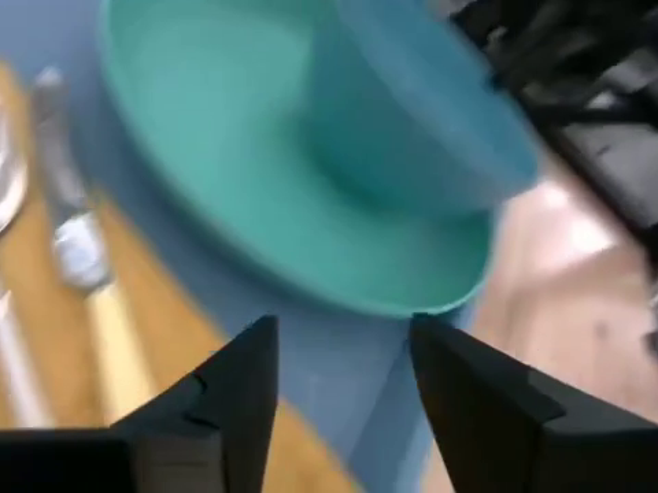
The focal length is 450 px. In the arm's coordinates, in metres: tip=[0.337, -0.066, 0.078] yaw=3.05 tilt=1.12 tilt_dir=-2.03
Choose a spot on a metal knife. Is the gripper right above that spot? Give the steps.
Metal knife: at (126, 382)
Where the gripper would land: (199, 411)
Gap right in the image ≈ -0.028 m
Gap up in the image ≈ 0.003 m
Image right, in the arm's axes = (cos(yaw), sin(yaw)) = (cos(3.05), sin(3.05)) = (-0.996, 0.091)
Image up, in the arm's axes = (-sin(yaw), cos(yaw)) = (-0.091, -0.996)
Move = gap right × image right + gap up × image up = -0.028 × (-0.996, 0.091) + 0.003 × (-0.091, -0.996) = (0.028, -0.006) m
Target = tip + move = (0.337, -0.066) + (0.028, -0.006) = (0.365, -0.072) m
Length of the move = √(0.028² + (-0.006)²) = 0.029 m
Lined up (within 0.02 m)? 0.029 ≥ 0.02, so no
